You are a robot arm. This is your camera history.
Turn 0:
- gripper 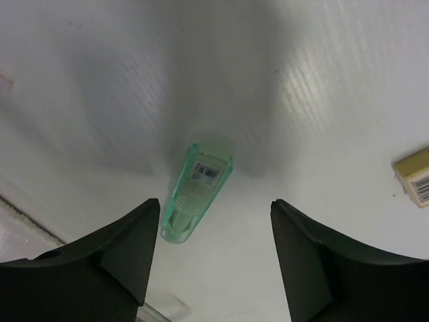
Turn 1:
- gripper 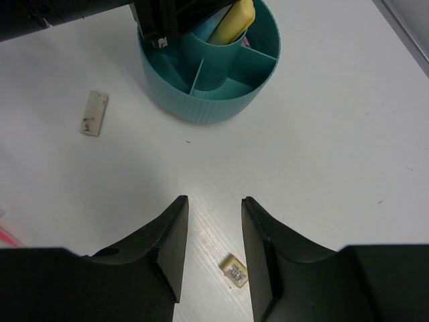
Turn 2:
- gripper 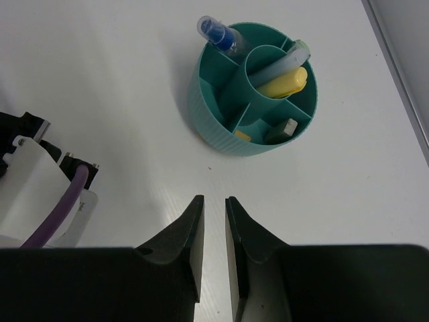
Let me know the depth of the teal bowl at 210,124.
Approximately 29.1cm.
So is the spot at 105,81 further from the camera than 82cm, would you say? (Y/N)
N.
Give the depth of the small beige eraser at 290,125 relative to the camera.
Approximately 31.6cm.
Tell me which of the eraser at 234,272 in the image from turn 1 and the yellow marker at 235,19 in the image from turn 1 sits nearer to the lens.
The yellow marker.
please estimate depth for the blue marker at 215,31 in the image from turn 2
Approximately 25.2cm.
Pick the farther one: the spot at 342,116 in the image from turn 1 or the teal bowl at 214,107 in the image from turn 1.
The spot at 342,116 in the image from turn 1.
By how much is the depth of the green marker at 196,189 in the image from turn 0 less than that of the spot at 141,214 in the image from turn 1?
15.2cm.
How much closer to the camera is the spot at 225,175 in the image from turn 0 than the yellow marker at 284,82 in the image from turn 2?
11.3cm.
